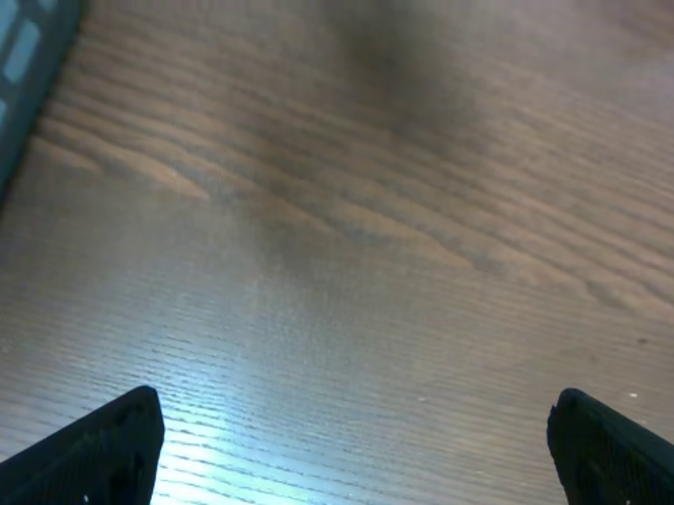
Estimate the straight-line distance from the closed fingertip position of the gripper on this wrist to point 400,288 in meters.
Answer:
0.180

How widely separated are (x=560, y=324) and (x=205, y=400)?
22.0 centimetres

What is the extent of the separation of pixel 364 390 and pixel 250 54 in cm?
20.7

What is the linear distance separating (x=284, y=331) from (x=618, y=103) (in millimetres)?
267

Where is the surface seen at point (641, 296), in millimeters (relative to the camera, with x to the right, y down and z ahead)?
(202, 29, 294)

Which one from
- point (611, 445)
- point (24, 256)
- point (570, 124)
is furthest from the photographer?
point (570, 124)

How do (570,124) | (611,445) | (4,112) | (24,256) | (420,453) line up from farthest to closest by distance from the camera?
1. (570,124)
2. (420,453)
3. (24,256)
4. (4,112)
5. (611,445)

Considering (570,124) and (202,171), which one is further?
(570,124)

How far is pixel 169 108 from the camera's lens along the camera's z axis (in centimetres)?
25.8

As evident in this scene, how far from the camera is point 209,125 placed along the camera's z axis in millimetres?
260

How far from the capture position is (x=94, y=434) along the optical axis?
77 mm

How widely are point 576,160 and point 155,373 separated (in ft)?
0.945

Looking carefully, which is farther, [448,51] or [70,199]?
[448,51]

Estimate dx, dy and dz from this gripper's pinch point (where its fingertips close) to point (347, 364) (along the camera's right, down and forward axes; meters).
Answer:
(0.004, 0.031, 0.169)

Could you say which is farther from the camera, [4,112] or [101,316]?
[101,316]

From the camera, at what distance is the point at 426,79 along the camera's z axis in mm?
280

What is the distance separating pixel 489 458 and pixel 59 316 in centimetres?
25.8

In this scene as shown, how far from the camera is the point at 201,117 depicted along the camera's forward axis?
0.853ft

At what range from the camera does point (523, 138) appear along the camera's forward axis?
287 millimetres

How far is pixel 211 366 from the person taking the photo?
254 mm

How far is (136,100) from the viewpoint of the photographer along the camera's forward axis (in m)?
0.256

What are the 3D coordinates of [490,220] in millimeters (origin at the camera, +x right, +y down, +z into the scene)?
(96, -20, 281)

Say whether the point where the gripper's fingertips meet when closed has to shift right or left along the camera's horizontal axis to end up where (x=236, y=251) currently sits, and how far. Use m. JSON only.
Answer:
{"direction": "left", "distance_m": 0.059}

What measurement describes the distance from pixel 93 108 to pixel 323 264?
152 mm

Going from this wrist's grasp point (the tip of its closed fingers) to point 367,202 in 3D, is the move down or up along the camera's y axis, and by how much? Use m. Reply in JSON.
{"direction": "up", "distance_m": 0.063}

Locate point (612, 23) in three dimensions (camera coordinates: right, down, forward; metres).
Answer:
(0.189, -0.157, 0.302)

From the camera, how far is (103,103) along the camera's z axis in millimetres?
253
